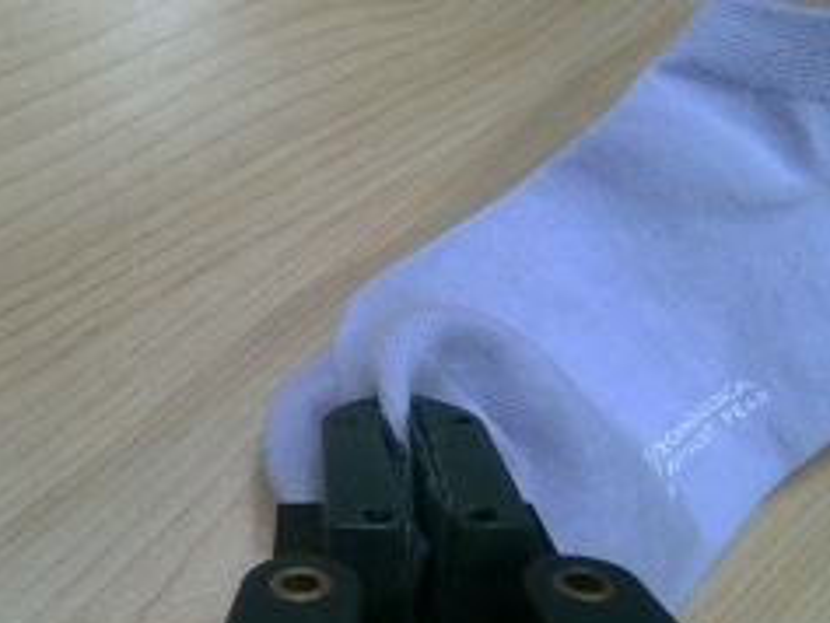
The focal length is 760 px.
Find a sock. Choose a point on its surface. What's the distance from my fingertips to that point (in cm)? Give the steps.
Where the fingertips would meet: pixel (380, 470), depth ≈ 11.4 cm
Sock: pixel (730, 285), depth ≈ 15.9 cm
Forward = object depth - fingertip depth = 15.9 - 11.4 = 4.5 cm
Right of the fingertips ≈ 7.7 cm
Down from the fingertips ≈ -3.6 cm
Straight-line distance = √(forward² + right² + down²) = √(4.5² + 7.7² + (-3.6)²) = 9.6 cm
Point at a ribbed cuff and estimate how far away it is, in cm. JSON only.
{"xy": [796, 50], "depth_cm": 14.5}
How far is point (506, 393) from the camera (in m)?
0.11
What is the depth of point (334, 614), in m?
0.07
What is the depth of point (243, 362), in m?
0.16
